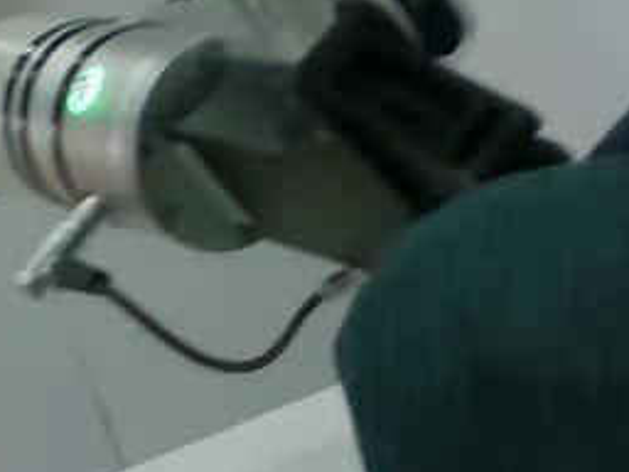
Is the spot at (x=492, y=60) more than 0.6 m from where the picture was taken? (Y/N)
Y.
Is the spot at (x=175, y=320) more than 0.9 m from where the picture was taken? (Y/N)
Y.
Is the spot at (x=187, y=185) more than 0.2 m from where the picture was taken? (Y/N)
Y.
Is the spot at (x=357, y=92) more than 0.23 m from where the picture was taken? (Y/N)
Y.
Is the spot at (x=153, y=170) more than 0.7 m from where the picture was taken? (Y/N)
N.
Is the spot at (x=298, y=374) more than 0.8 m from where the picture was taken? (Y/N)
Y.
